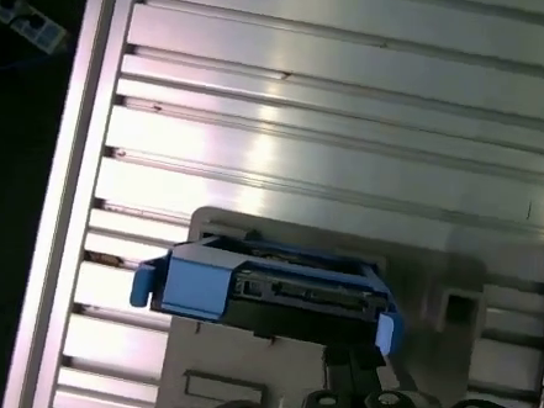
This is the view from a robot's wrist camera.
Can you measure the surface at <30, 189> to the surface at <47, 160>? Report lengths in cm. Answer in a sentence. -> The distance of the surface at <30, 189> from the surface at <47, 160> is about 8.1 cm.
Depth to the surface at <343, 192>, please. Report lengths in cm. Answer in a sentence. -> The estimated depth of the surface at <343, 192> from the camera is 36.5 cm.
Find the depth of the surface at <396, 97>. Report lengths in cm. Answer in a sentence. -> The surface at <396, 97> appears at a camera distance of 36.1 cm.
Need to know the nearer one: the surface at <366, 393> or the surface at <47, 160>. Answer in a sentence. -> In this photo, of the surface at <366, 393> and the surface at <47, 160>, the one closer to the camera is the surface at <366, 393>.
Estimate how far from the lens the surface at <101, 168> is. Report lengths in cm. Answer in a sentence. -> The surface at <101, 168> appears at a camera distance of 38.3 cm.
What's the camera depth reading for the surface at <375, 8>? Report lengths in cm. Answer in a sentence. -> The surface at <375, 8> lies at roughly 36.0 cm from the camera.
